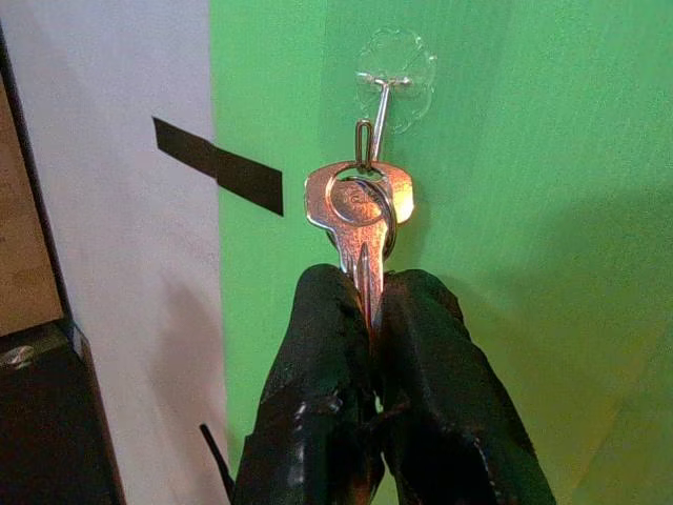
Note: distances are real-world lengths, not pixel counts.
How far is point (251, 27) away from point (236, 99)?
2.8 cm

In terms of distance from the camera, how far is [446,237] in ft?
0.380

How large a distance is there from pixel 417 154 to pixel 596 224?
46mm

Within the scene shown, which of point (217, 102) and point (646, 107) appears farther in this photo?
point (217, 102)

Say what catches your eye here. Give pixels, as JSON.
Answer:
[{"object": "clear suction hook", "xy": [386, 75]}]

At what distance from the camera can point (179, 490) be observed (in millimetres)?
402

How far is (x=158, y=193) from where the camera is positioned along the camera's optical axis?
247mm

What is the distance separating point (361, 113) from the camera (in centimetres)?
12.5

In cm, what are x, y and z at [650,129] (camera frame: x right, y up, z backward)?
(5.9, 2.2, -8.0)

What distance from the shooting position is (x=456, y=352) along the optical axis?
0.068 metres

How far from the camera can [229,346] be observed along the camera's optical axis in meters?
0.235

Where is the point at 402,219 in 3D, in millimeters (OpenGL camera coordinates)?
(16, 7, -104)

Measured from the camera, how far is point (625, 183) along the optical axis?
0.278 ft

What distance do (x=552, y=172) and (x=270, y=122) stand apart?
10.1cm

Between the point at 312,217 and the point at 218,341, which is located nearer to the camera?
the point at 312,217

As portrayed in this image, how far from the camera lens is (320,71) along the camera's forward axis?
0.133 m

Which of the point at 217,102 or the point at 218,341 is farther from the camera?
the point at 218,341

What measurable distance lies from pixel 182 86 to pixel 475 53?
5.71 inches
